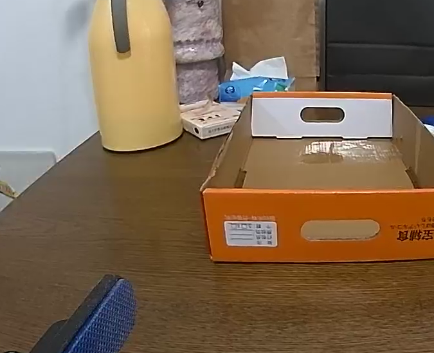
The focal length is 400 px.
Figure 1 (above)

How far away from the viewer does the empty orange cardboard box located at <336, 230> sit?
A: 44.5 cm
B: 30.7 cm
B
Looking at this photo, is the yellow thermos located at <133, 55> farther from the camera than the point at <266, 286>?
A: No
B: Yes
B
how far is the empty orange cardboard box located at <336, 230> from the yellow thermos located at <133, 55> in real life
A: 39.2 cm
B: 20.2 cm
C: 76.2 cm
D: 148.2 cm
A
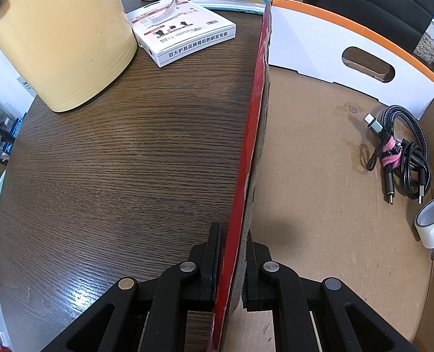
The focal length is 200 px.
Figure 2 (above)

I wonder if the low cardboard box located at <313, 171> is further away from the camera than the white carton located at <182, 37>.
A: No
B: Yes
A
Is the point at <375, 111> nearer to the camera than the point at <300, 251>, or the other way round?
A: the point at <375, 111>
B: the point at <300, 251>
B
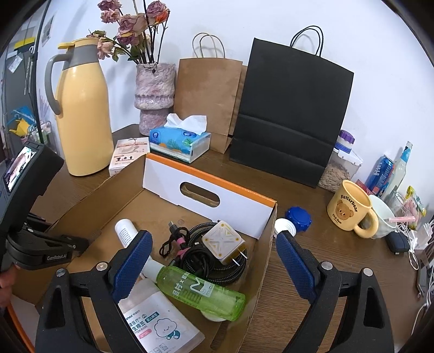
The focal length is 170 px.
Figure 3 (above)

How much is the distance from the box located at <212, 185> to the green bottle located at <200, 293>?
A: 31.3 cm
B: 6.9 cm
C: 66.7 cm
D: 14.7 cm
D
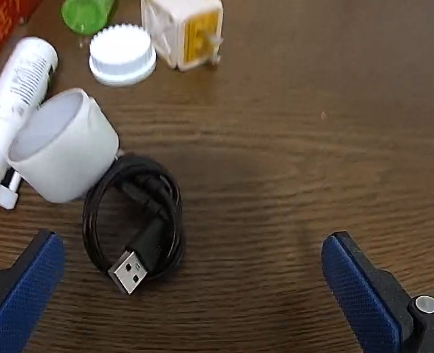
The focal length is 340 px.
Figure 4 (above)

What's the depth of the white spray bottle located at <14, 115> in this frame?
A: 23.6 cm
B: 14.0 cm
B
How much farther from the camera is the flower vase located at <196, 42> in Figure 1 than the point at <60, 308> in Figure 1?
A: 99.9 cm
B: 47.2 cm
B
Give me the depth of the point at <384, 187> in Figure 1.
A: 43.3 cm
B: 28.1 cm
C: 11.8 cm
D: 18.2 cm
A
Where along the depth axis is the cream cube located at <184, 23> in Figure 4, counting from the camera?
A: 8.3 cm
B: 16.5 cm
B
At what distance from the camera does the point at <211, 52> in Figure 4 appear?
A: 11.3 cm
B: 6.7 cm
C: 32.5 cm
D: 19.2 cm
D
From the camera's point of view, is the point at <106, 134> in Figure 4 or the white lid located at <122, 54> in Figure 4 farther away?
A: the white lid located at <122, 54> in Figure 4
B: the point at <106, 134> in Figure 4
A
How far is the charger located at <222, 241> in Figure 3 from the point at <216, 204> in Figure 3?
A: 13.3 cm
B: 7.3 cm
B
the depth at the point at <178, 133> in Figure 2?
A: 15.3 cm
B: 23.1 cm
A
